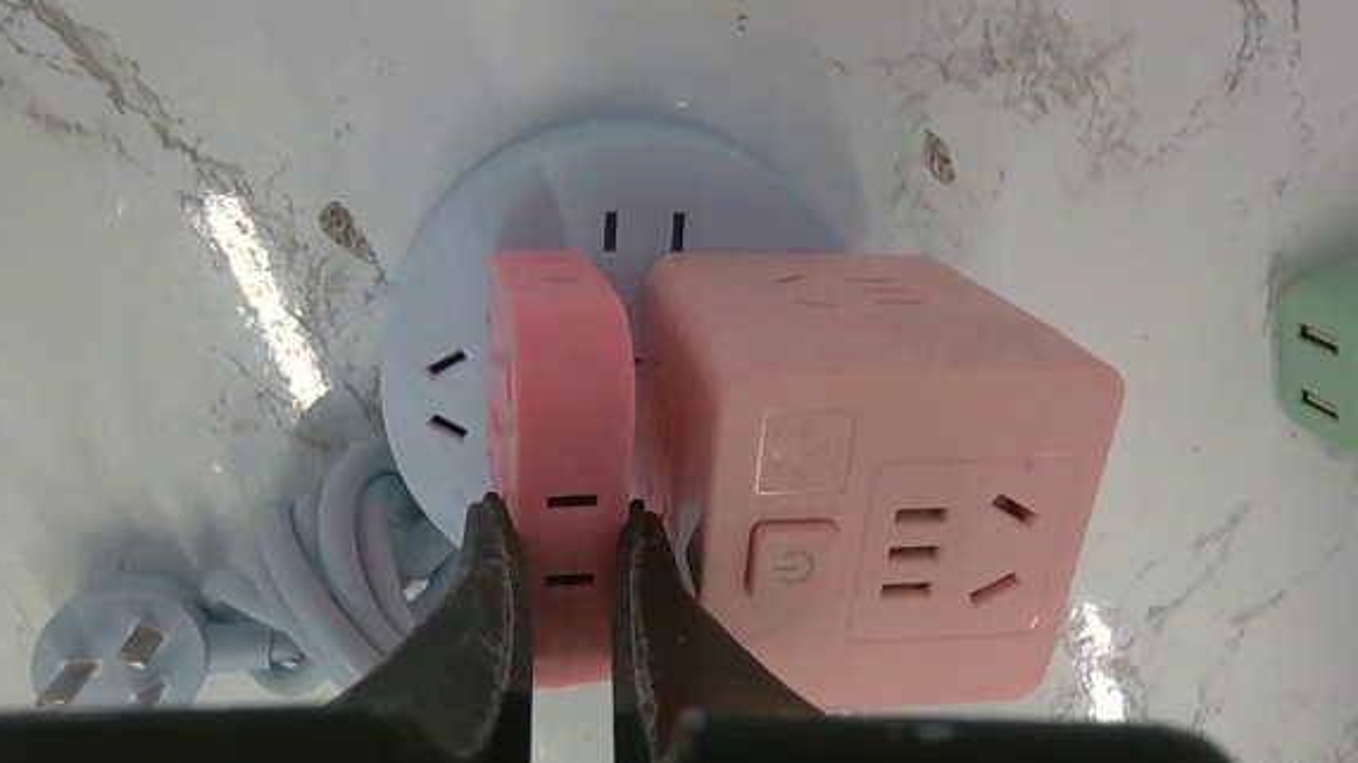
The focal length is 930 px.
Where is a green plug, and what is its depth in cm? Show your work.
Position in the image: (1318, 305)
Endpoints: (1317, 276), (1317, 433)
Size in the image = 433 - 276 = 157 px
Actual size ≈ 3.9 cm
Distance = focal length * actual size / size in the image = 930 * 3.9 / 157 = 23.1 cm
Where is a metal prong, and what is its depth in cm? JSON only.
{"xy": [65, 685], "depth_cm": 20.2}
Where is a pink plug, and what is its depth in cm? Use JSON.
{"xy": [562, 350], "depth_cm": 12.4}
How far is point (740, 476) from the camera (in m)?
0.13
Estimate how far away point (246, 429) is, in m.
0.21
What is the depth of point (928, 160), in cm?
20.2
